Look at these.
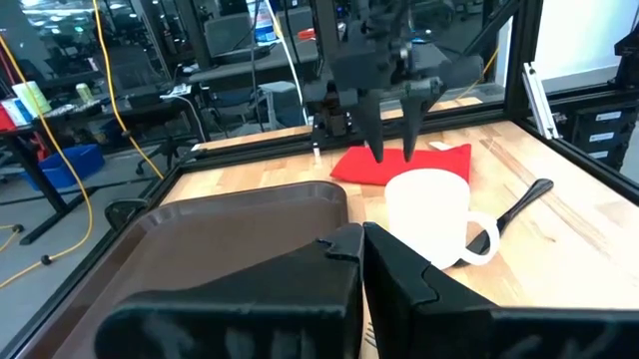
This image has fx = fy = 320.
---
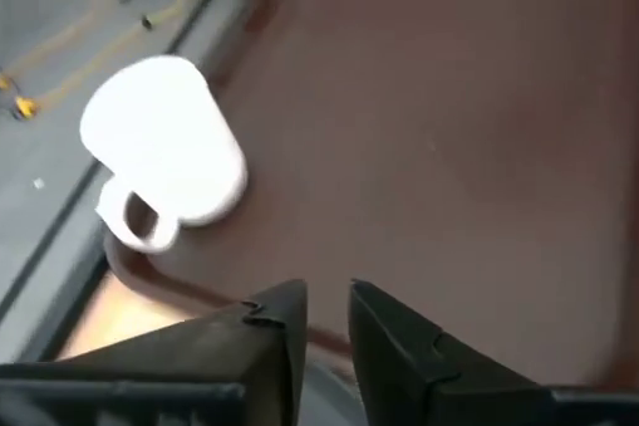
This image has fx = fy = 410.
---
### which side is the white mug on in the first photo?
Right.

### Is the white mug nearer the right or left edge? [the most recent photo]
Left.

